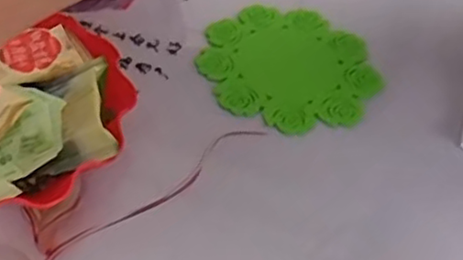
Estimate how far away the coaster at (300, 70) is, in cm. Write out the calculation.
Endpoints: (197, 71), (376, 71)
Actual size ~ 17.3 cm
Apparent size = 376 - 197 = 179 px
Focal length ~ 670 px
Distance = focal length * actual size / apparent size = 670 * 17.3 / 179 = 64.8 cm
